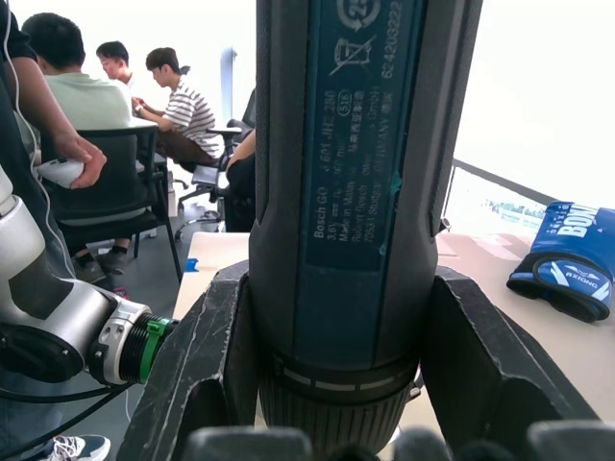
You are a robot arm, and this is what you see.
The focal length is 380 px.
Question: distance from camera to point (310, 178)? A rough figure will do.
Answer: That's 0.06 m.

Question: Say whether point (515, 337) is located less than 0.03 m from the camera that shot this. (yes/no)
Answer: no

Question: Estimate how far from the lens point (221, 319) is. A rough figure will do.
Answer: Around 0.06 m.

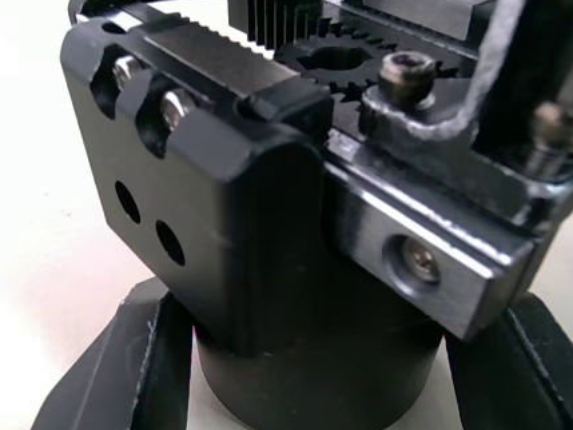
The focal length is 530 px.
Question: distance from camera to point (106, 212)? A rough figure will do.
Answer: That's 0.07 m.

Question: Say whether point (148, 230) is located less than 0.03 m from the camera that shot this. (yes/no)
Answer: no

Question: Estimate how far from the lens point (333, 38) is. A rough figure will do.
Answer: Around 0.07 m.

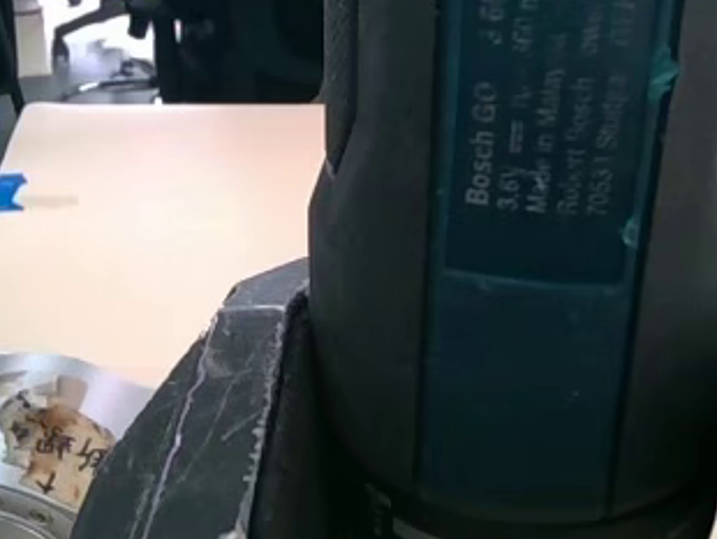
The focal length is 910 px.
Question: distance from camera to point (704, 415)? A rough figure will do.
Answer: That's 0.07 m.

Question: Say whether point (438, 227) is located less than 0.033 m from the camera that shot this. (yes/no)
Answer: no

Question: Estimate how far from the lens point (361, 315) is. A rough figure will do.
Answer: Around 0.07 m.

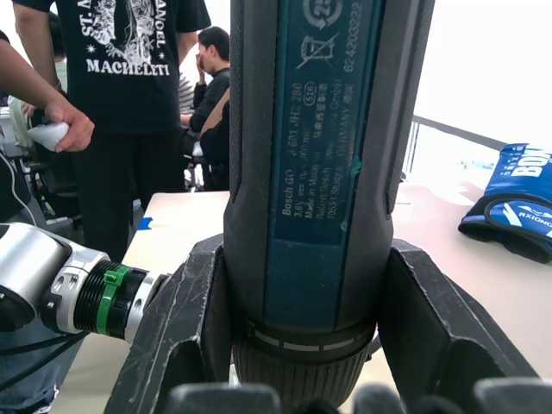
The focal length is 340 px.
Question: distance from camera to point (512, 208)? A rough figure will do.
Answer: That's 0.49 m.

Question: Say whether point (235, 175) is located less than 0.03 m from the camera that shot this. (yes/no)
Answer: no

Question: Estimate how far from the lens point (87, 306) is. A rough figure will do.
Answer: Around 0.26 m.

